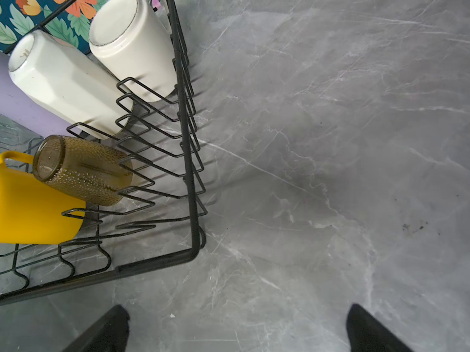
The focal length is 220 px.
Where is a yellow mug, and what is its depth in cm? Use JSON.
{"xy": [9, 209], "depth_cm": 23.6}
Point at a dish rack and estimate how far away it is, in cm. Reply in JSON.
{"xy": [146, 123], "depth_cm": 30.3}
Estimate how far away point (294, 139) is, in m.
0.248
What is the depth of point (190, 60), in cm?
34.1
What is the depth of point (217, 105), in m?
0.301
